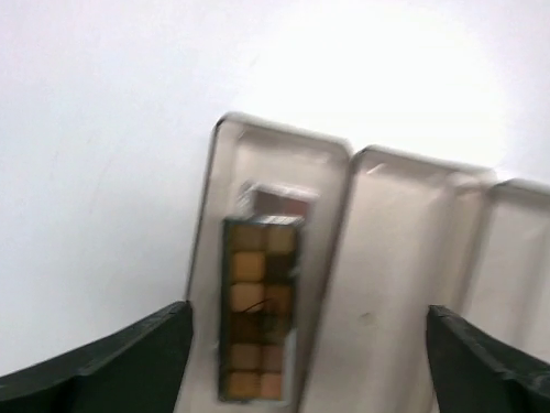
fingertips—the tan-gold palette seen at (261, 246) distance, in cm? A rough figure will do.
14 cm away.
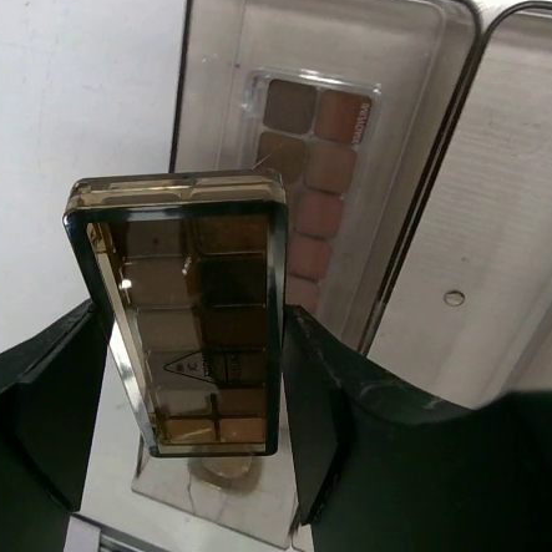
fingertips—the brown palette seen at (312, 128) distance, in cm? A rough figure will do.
10 cm away.
